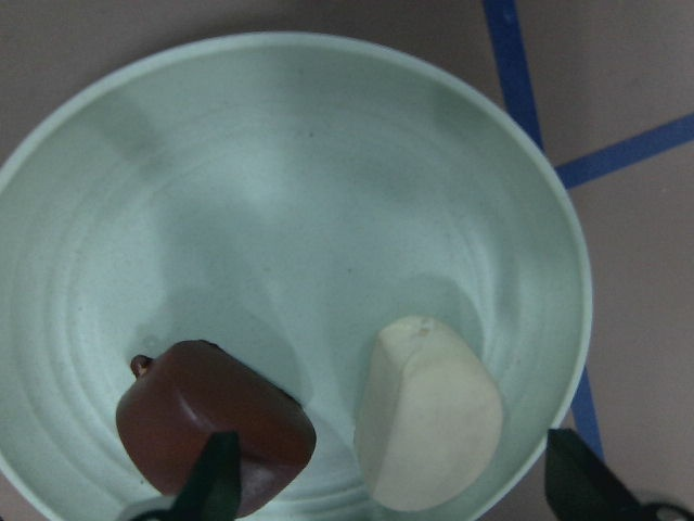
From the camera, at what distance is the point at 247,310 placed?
176 mm

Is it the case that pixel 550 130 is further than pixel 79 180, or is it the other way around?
pixel 550 130

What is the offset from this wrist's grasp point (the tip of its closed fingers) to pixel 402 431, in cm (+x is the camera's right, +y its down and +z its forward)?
(0.5, -0.3, 0.1)

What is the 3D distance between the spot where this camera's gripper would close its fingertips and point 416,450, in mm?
11

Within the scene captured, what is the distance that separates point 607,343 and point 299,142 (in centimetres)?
15.1

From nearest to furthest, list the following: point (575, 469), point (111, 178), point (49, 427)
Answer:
1. point (575, 469)
2. point (111, 178)
3. point (49, 427)

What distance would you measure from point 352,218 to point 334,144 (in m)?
0.026

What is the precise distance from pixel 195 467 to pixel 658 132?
0.604 feet

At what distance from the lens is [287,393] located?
19.0cm

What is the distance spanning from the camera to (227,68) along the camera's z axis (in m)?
0.132

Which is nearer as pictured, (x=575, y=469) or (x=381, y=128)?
(x=575, y=469)

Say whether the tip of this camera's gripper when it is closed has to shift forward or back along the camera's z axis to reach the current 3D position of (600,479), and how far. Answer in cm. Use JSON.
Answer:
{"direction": "back", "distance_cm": 4.4}

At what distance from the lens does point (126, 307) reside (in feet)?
0.554

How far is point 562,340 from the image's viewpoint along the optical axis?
0.584 ft

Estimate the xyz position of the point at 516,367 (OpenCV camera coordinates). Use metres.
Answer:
(0.063, 0.041, 0.192)

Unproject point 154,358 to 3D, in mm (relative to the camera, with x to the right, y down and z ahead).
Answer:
(-70, 35, 177)

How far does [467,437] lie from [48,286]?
0.467 ft

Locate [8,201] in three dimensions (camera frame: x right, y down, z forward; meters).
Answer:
(-0.091, -0.015, 0.132)

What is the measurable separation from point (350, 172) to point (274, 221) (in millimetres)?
30

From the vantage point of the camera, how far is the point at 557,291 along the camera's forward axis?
0.172 m

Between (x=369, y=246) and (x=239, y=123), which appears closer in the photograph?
(x=239, y=123)

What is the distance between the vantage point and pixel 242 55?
12.9 centimetres

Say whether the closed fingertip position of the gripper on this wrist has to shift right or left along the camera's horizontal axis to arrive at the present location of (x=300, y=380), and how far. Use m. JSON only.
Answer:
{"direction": "left", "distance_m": 0.031}

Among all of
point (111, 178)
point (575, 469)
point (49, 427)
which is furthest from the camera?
point (49, 427)

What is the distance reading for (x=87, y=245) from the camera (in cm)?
15.7

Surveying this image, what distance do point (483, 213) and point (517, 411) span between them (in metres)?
0.080

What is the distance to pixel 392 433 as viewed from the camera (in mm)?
163
